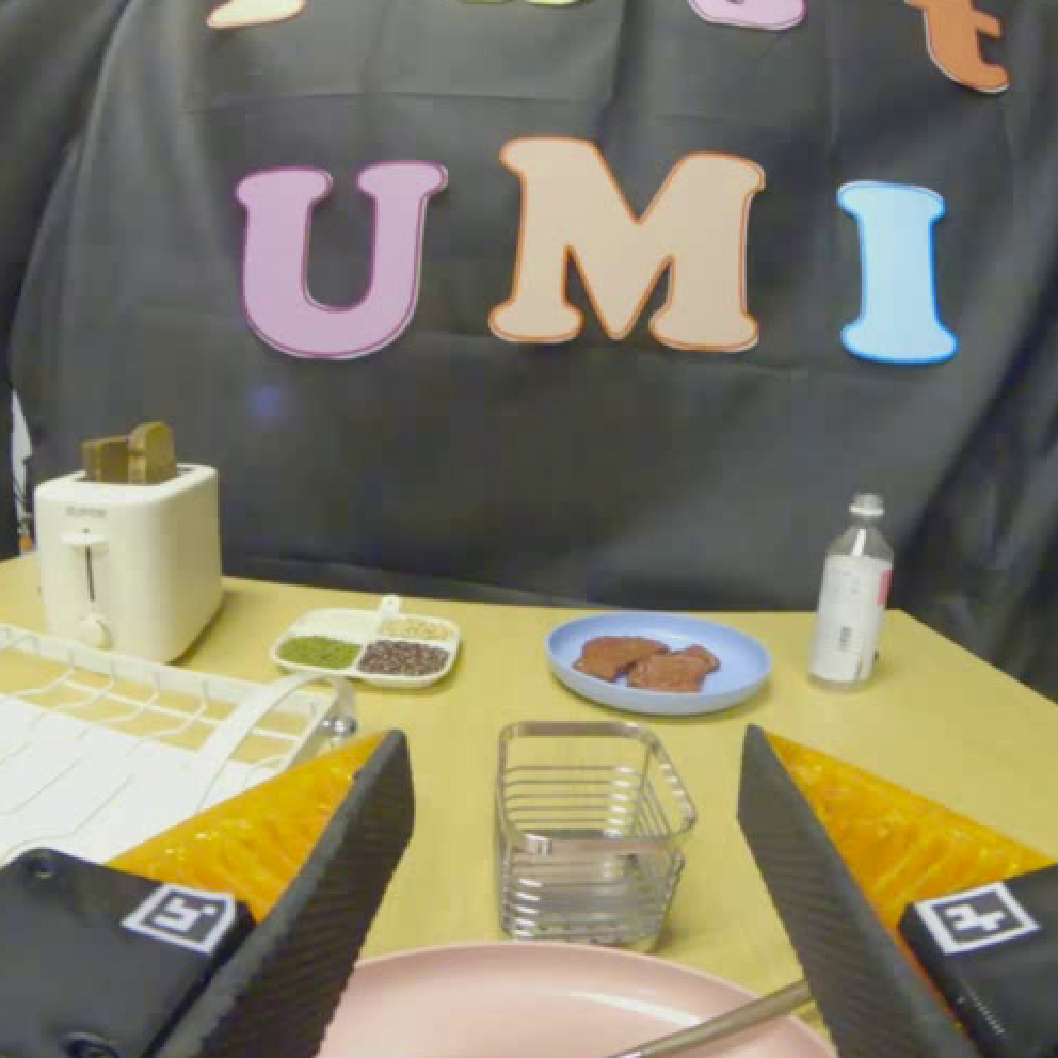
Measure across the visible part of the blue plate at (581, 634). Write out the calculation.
Real size ≈ 20.1 cm
Opposite edges: (551, 664), (771, 664)
Size in the image = 771 - 551 = 220 px
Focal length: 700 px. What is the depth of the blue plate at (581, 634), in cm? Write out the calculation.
Distance = focal length × real size / size in the image = 700 × 20.1 / 220 = 64.0 cm
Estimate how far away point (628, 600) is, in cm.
93.6
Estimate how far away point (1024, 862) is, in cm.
7.8
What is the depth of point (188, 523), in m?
0.541
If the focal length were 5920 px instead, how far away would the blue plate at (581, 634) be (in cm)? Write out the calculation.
Distance = focal length × real size / size in the image = 5920 × 20.1 / 220 = 540.9 cm
